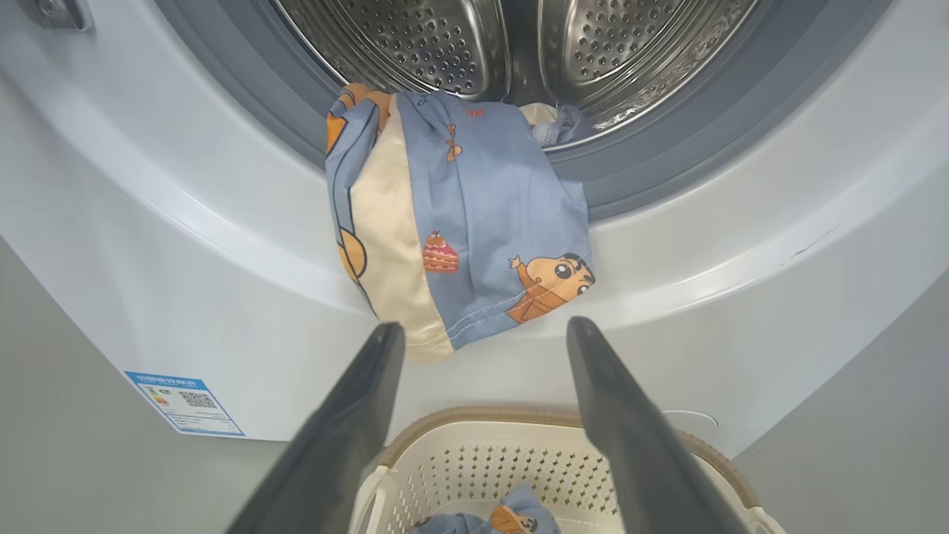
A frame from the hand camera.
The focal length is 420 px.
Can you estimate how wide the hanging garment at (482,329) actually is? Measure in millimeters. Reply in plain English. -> 130 mm or so.
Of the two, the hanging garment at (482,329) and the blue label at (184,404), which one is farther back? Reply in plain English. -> The blue label, it's more distant.
